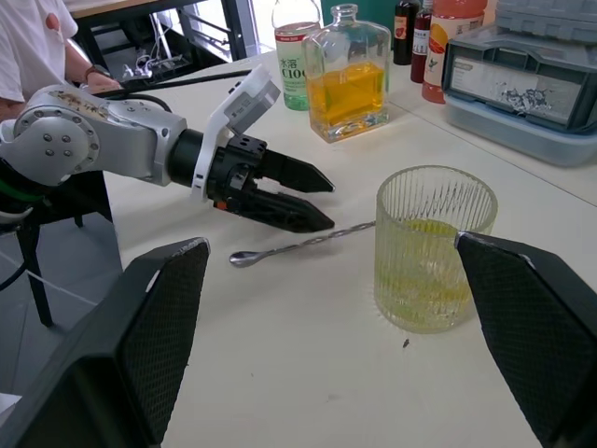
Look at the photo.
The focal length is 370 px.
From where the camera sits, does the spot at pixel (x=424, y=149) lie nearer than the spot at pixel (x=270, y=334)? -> no
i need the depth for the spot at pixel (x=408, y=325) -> Approximately 25.2 centimeters.
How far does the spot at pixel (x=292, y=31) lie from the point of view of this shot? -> It's 46.4 centimeters away.
